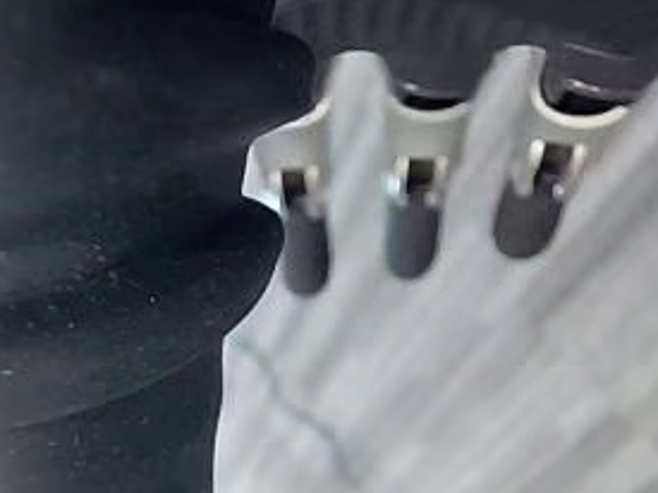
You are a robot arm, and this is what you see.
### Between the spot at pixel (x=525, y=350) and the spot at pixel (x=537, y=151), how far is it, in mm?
576

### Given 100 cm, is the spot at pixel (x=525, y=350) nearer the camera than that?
Yep.

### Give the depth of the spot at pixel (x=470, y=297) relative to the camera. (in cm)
73.8

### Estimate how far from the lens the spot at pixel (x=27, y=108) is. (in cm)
4.7

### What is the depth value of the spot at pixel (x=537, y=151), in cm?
16.1

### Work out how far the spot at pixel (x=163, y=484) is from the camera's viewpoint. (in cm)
6.3

